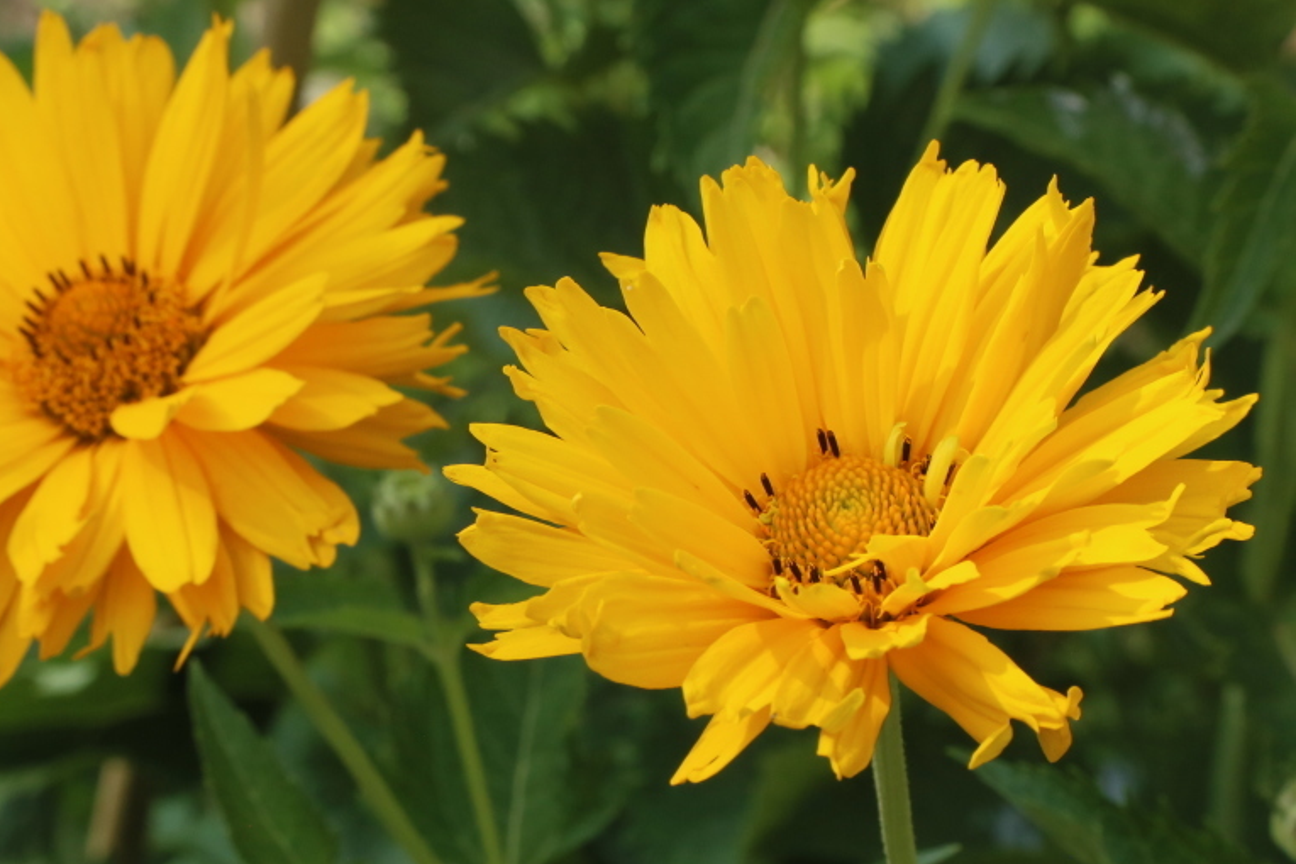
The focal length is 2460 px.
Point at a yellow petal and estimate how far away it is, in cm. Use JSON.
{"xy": [168, 512], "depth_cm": 21.1}
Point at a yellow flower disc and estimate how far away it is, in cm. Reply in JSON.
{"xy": [851, 466], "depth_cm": 19.3}
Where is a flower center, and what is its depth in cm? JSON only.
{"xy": [104, 344], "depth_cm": 23.1}
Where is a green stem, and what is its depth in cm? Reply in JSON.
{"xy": [473, 769], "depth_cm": 23.0}
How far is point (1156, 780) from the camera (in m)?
0.286
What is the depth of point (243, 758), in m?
0.235
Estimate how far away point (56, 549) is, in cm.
20.6
